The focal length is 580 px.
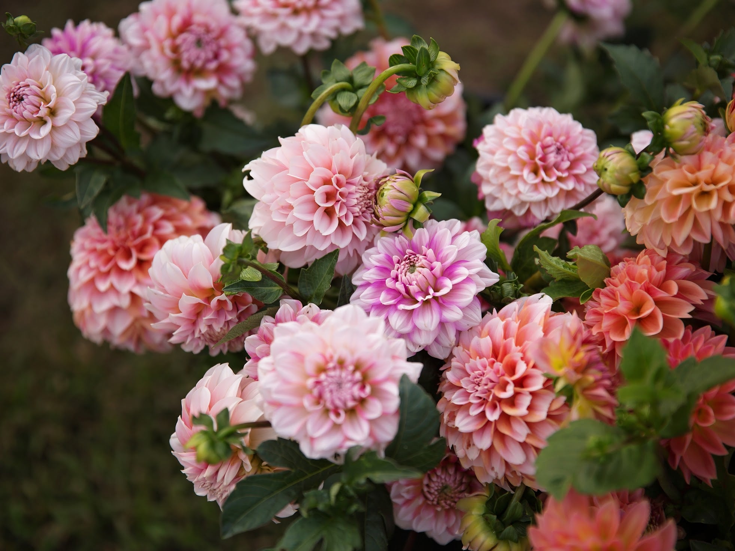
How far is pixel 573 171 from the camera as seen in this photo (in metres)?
0.56

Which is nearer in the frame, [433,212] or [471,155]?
[433,212]

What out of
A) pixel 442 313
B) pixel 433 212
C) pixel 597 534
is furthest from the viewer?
pixel 433 212

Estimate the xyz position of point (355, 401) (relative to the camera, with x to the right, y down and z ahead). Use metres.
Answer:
(-0.01, 0.09, 0.41)

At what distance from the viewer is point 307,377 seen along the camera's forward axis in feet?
1.38

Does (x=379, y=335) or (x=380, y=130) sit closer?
(x=379, y=335)

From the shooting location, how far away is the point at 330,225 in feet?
1.63

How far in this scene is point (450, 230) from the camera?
1.64 ft

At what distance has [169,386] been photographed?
1090mm

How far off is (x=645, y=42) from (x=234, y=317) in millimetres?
887

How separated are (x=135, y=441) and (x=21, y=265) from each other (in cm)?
47

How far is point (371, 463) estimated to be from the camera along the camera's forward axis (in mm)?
419

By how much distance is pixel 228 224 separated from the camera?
539 millimetres

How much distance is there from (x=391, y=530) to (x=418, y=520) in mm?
36

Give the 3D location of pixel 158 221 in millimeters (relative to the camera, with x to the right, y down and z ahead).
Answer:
(-241, -63, 678)

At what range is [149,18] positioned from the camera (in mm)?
674

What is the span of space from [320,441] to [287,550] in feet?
0.34

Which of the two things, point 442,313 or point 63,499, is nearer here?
point 442,313

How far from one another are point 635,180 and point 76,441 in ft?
3.28

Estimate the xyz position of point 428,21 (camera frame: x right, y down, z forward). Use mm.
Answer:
(148, -611, 1407)

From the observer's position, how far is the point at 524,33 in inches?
54.0

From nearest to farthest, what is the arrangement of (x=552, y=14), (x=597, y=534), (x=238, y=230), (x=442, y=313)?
(x=597, y=534)
(x=442, y=313)
(x=238, y=230)
(x=552, y=14)

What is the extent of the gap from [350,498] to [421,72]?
0.36 meters
